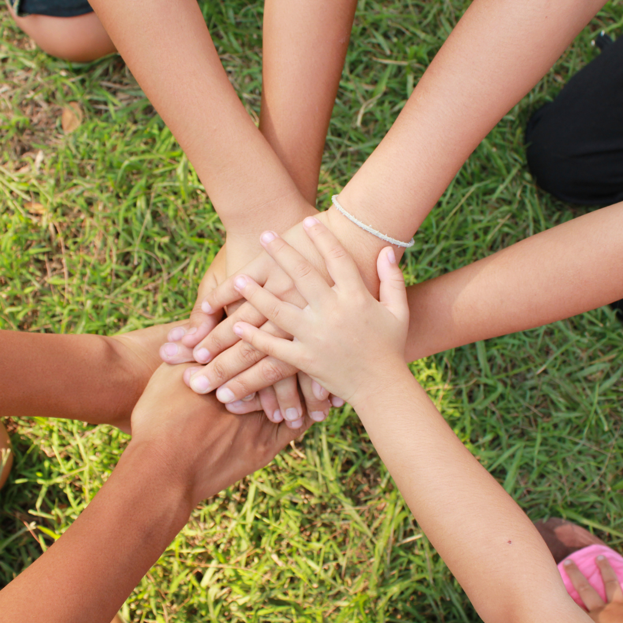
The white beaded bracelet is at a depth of 47.9cm.
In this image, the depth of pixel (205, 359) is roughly 50.0cm.
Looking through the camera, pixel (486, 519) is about 42.2cm away.
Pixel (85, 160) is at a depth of 63.4cm.
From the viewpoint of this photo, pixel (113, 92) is 64.8cm away.
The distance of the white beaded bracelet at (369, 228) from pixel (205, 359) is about 13.9cm.
